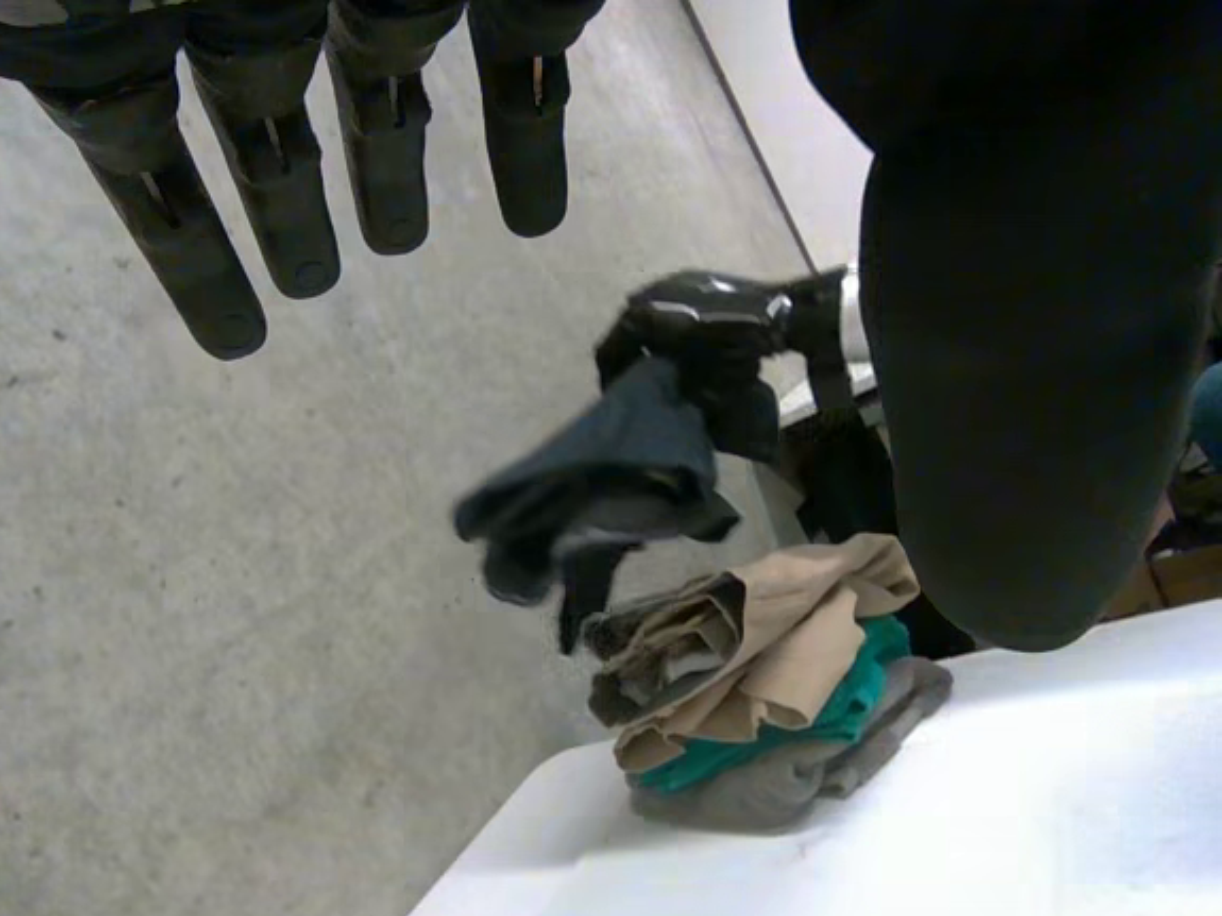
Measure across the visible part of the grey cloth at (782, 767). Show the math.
Actual span ≈ 24.3 cm
Edges: (661, 820), (948, 695)
Apparent span = √((948 - 661)² + (820 - 695)²) = 313 px
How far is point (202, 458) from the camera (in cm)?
76.0
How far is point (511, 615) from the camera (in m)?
1.012
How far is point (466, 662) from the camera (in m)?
0.930
